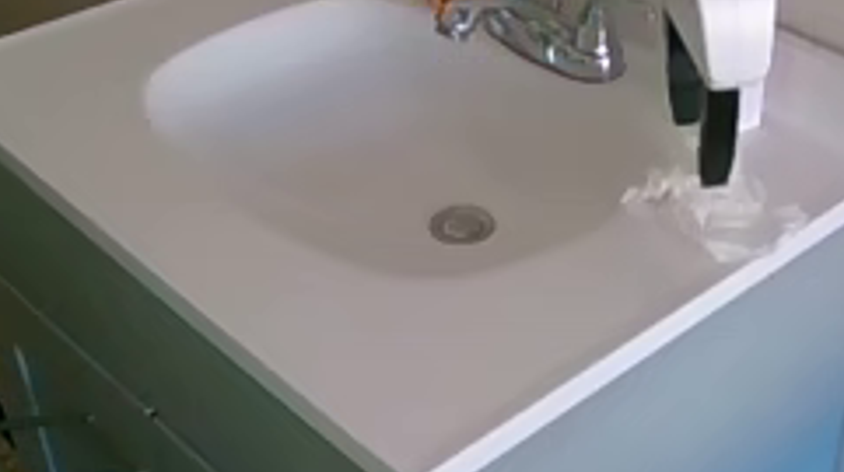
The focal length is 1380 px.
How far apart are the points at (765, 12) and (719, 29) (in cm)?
2.7
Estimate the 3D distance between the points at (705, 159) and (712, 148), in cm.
0.9
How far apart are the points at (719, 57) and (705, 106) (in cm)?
6.7
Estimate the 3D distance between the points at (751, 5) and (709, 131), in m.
0.11
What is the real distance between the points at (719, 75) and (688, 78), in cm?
15.8
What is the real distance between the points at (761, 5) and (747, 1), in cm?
0.9
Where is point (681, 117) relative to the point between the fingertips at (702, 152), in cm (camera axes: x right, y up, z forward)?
-1.2, 2.6, 2.9
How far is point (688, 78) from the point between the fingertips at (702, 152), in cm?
5.4
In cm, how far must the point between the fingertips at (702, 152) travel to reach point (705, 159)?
5.7
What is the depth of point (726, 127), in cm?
86.1
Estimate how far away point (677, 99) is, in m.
0.95
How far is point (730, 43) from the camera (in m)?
0.78
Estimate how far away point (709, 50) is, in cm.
78.2
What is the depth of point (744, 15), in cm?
77.6
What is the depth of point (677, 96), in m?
0.95
